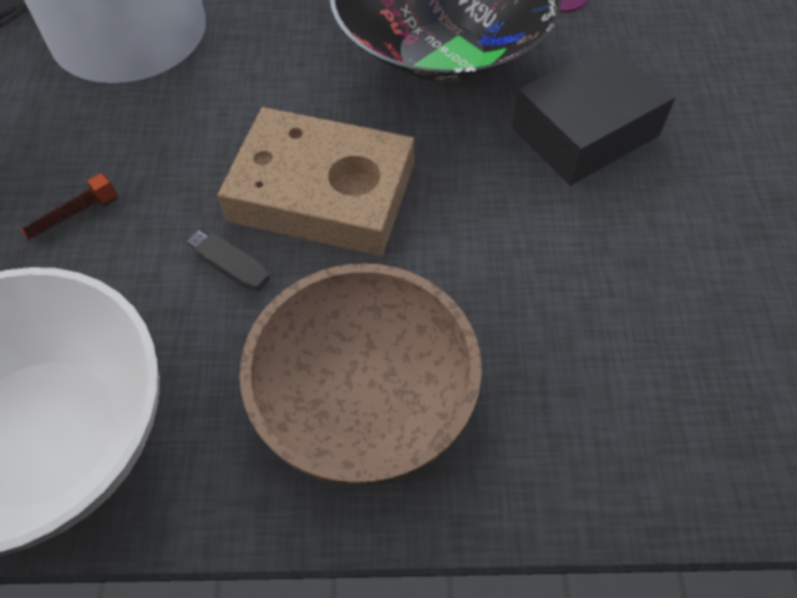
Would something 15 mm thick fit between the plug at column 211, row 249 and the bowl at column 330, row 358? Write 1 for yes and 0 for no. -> 1
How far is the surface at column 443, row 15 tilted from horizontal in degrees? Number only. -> 43
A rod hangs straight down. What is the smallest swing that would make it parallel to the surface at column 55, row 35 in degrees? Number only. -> 1
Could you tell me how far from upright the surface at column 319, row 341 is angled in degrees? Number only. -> 66
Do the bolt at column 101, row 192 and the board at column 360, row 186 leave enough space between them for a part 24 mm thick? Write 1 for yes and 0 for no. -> 1
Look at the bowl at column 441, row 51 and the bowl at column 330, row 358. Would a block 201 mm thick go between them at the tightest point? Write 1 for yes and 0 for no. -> 0
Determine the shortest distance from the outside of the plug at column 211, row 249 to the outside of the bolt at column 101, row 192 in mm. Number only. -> 43
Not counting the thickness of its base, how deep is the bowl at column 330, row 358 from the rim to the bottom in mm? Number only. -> 22
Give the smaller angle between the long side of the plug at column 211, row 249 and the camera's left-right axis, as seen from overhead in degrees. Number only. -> 36
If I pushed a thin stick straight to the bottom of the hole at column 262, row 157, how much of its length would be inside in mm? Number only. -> 4
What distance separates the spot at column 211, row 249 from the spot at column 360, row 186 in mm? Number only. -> 74
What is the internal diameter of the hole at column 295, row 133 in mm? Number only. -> 7
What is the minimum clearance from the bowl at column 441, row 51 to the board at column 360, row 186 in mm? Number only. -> 29
